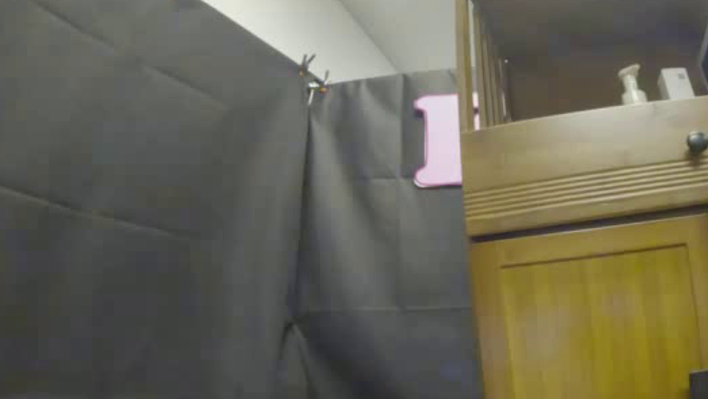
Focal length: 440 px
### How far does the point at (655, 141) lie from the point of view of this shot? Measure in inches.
17.5 inches

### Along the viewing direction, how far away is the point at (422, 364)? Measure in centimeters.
106.4 centimeters

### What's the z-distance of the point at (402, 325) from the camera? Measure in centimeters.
111.2 centimeters

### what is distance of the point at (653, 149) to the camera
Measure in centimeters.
44.4 centimeters

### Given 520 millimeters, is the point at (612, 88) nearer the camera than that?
No

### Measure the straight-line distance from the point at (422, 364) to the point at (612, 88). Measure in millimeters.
929 millimeters

